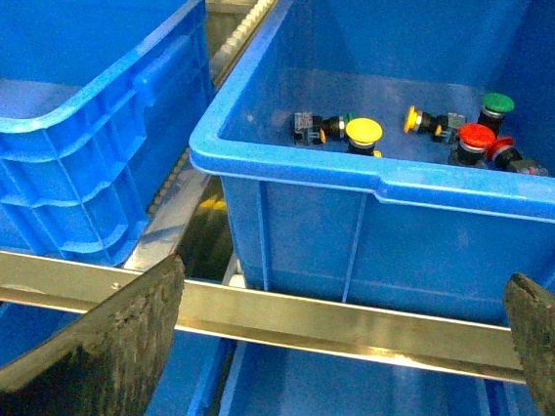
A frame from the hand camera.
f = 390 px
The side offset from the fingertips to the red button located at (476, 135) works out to 188 millimeters right.
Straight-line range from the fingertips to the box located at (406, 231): 160 millimeters.
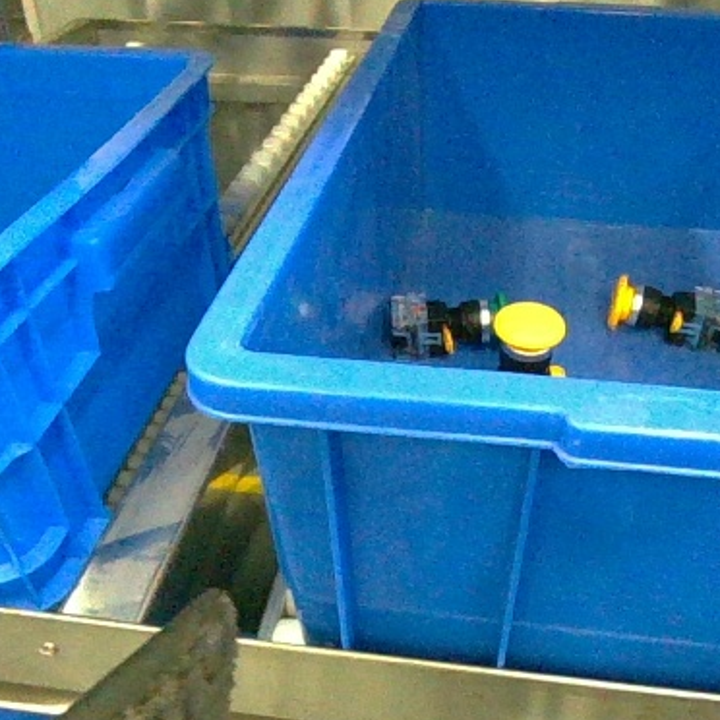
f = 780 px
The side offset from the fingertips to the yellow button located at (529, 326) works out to 53 millimeters right.
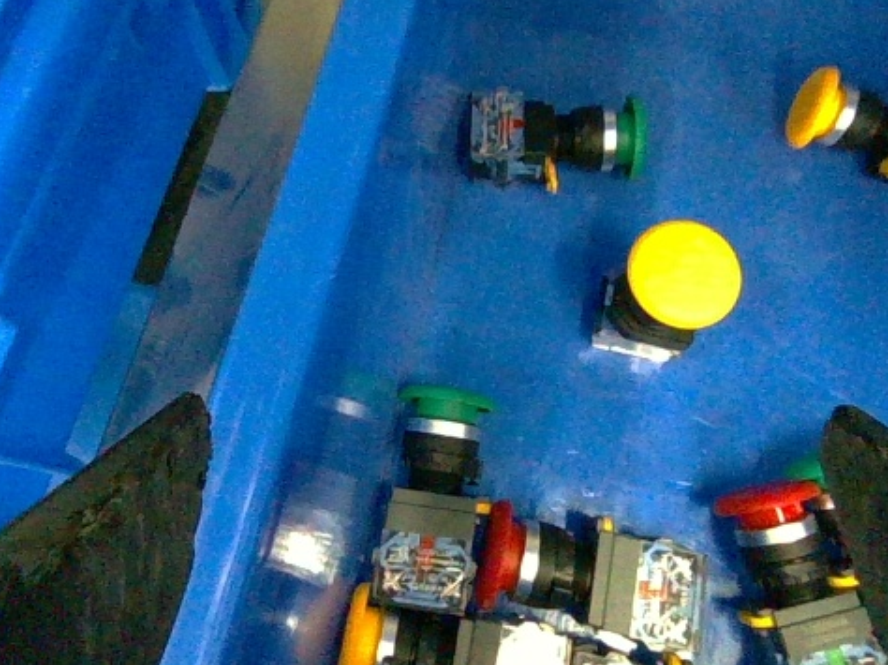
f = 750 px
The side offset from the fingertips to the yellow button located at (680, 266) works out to 66 millimeters right.
